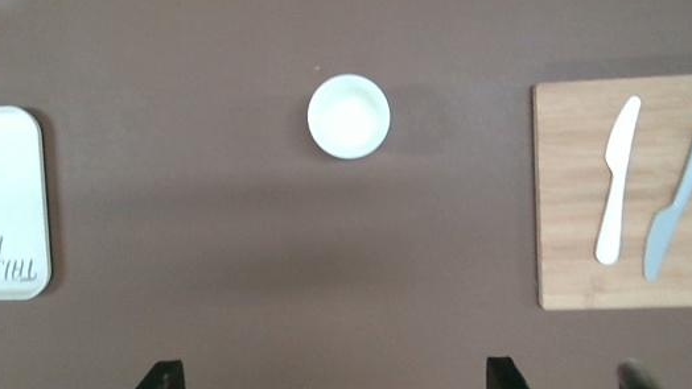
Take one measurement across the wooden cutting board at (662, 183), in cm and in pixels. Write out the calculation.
Actual size ≈ 23.7 cm
Edges: (660, 77), (666, 305)
Size in pixels = √((666 − 660)² + (305 − 77)²) = 228 px
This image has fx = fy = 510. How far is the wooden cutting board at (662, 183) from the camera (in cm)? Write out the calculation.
Depth = focal length × actual size / size in pixels = 510 × 23.7 / 228 = 53.0 cm
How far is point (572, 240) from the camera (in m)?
0.533
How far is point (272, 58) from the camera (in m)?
0.556
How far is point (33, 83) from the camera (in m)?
0.576
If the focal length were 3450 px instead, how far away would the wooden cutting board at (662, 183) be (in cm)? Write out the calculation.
Depth = focal length × actual size / size in pixels = 3450 × 23.7 / 228 = 358.6 cm
